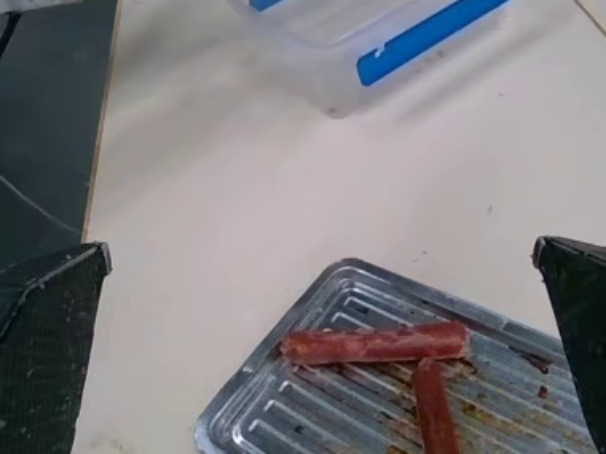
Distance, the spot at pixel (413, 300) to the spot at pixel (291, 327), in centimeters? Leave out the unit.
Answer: 6.5
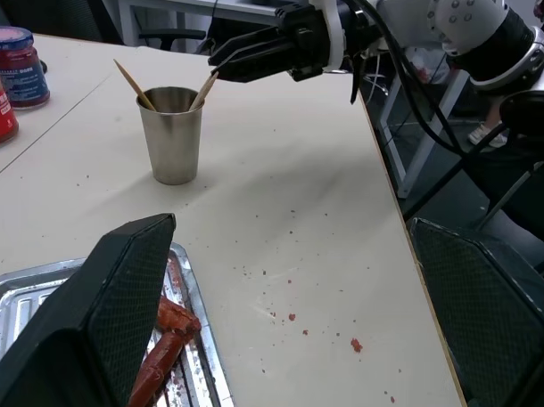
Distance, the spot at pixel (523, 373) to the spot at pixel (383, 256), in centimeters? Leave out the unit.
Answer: 27.1
